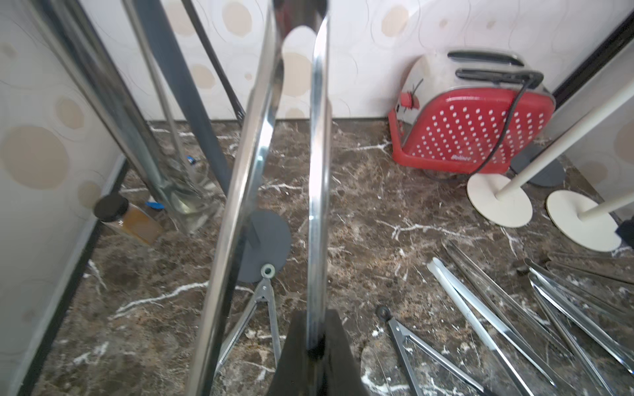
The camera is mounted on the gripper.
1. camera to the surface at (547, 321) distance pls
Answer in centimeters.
I'd estimate 37.9 centimeters.
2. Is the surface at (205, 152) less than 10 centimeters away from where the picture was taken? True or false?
false
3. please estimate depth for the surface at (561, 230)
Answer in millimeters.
It's about 469 millimeters away.
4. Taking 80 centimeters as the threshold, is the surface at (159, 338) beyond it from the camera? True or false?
false
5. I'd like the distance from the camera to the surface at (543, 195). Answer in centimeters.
Estimated at 51.7 centimeters.
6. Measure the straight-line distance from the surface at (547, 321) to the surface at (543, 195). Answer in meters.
It's about 0.280 meters.
